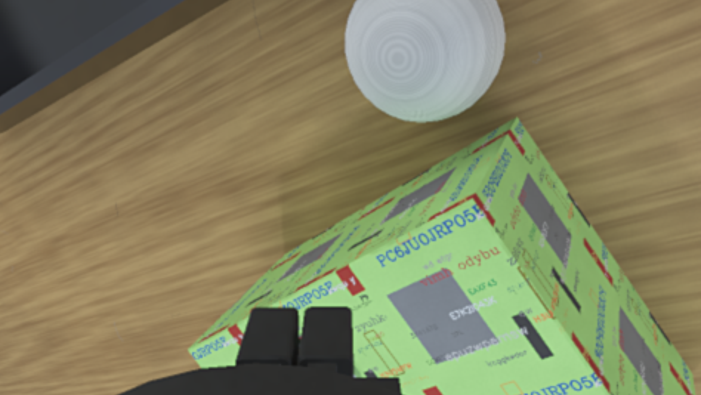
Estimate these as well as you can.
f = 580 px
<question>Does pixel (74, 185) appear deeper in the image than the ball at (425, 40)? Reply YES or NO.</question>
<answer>YES.</answer>
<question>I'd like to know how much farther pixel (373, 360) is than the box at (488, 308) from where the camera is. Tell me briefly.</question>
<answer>0.028 m farther.</answer>
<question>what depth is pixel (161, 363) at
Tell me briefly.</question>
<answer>The depth is 0.398 m.</answer>
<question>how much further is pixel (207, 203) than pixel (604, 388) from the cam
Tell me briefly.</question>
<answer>Estimated 0.149 m.</answer>
